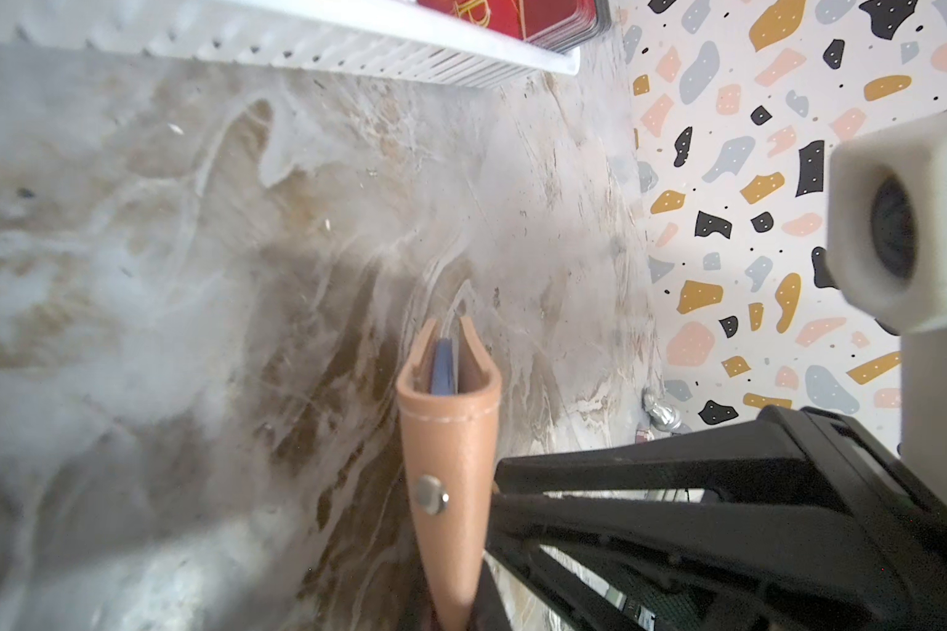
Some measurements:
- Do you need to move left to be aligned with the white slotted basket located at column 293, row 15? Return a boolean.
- true
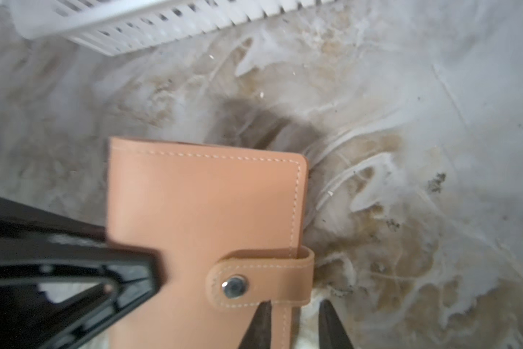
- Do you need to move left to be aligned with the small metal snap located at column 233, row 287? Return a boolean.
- true
